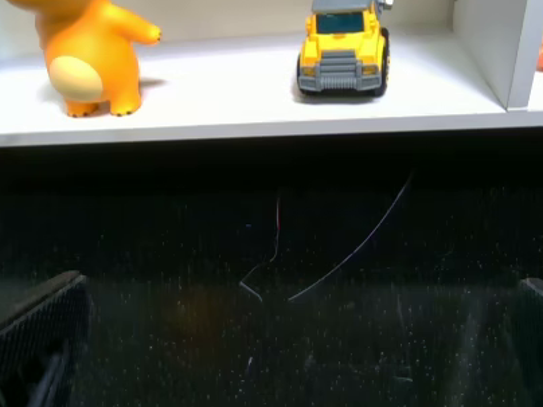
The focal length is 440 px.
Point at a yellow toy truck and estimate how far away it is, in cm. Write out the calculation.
Position in the image: (344, 49)
Edges: (306, 32), (387, 38)
Size in the image = sqrt((387 - 306)^2 + (38 - 32)^2) = 81 px
True size: about 5.5 cm
Distance from the camera = focal length * true size / size in the image = 440 * 5.5 / 81 = 29.9 cm
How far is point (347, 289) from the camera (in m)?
0.294
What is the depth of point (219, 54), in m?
0.429
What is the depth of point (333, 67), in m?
0.289
